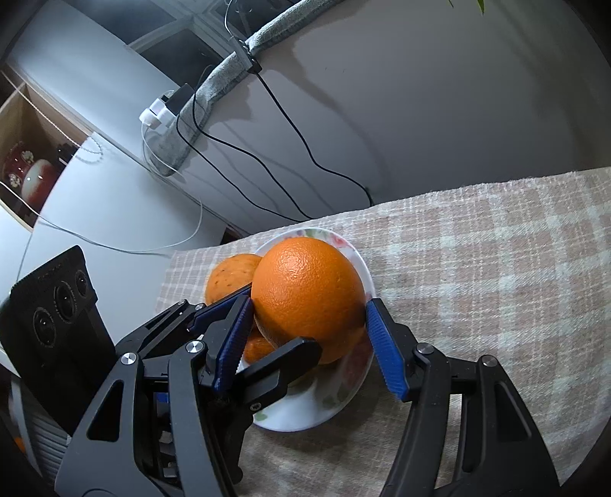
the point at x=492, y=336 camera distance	4 inches.
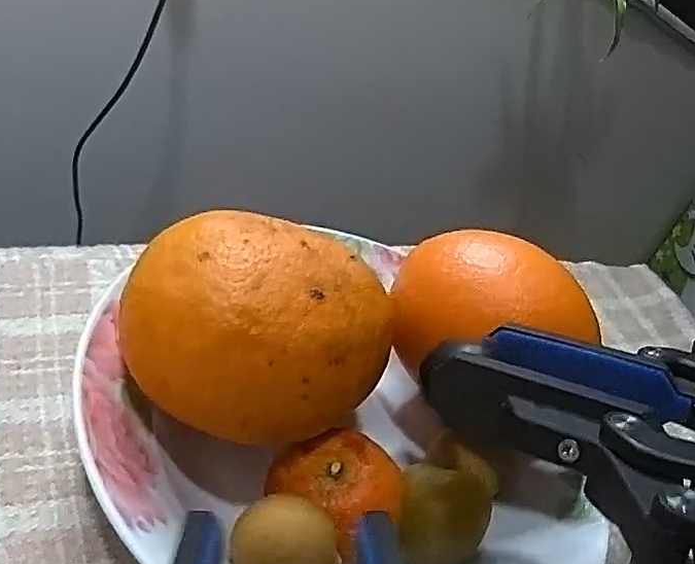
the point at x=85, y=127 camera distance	15 inches.
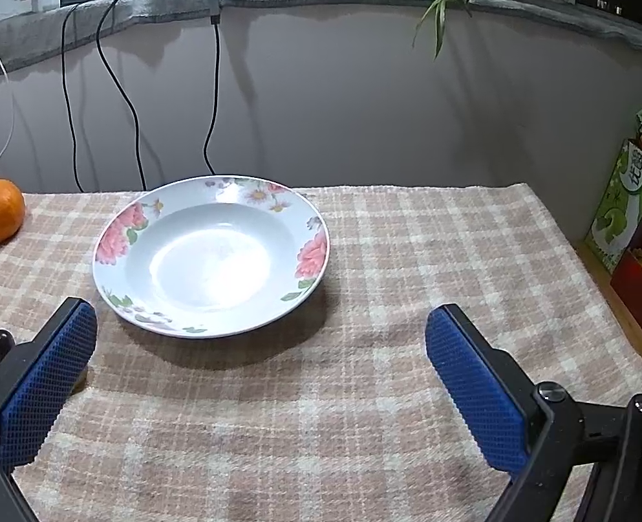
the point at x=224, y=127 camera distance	21 inches.
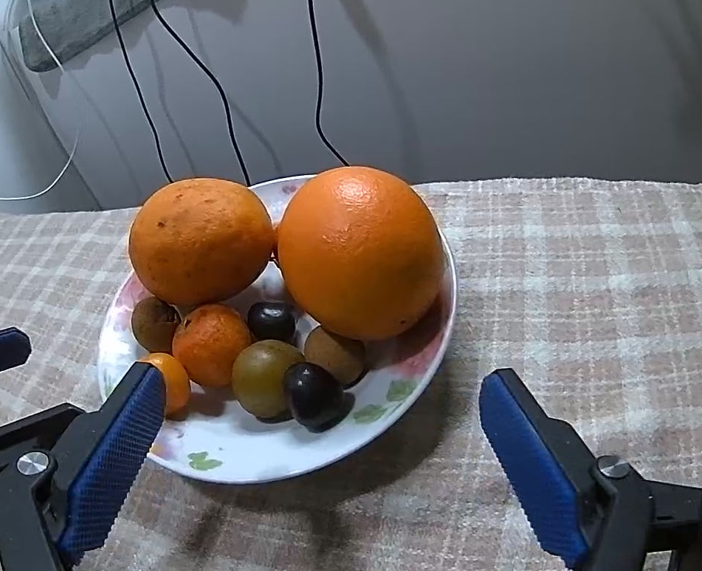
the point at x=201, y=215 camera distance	7 inches.
